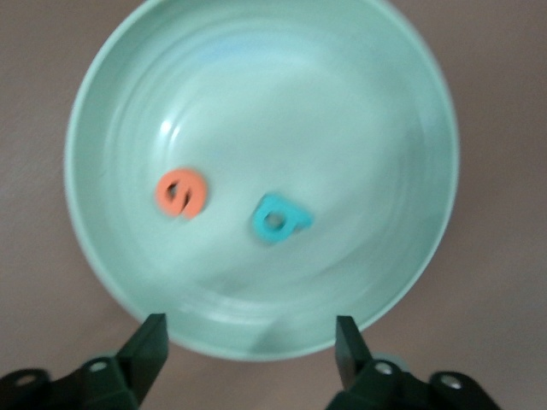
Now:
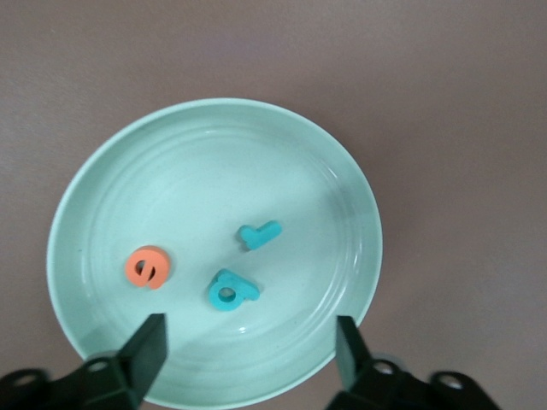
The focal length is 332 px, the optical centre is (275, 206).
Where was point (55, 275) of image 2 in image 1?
[77, 197]
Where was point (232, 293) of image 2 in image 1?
[281, 219]
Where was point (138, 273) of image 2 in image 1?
[170, 200]
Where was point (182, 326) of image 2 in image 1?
[225, 264]
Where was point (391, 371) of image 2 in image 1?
on the gripper
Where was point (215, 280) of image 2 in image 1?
[260, 206]
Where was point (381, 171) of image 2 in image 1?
[443, 71]
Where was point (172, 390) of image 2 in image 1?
[219, 338]
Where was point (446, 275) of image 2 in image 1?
[528, 199]
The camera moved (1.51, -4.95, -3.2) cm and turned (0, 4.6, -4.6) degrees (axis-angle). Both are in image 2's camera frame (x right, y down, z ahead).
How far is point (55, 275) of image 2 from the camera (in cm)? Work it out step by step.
In image 1: (77, 197)
Lens distortion: small
Corrected for the turn = (77, 197) rotated by (0, -4.6, 4.6) degrees = (40, 179)
Disparity in y = 179 - 275 = -96 px
Pixels from centre = 179 - 206 = -27 px
Depth = (focal length · move down - pixels from centre · move ahead) / disparity = (332 · (-4.95) - (-27) · (-3.2)) / (-96) = (-1643.4 - 86.4) / (-96) = -1729.8 / (-96) = 18.0 cm
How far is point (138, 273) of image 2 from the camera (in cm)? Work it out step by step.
In image 1: (170, 200)
Lens distortion: small
Corrected for the turn = (170, 200) rotated by (0, -4.6, 4.6) degrees = (141, 190)
Disparity in y = 190 - 273 = -83 px
Pixels from centre = 190 - 206 = -16 px
Depth = (focal length · move down - pixels from centre · move ahead) / disparity = (332 · (-4.95) - (-16) · (-3.2)) / (-83) = (-1643.4 - 51.2) / (-83) = -1694.6 / (-83) = 20.4 cm
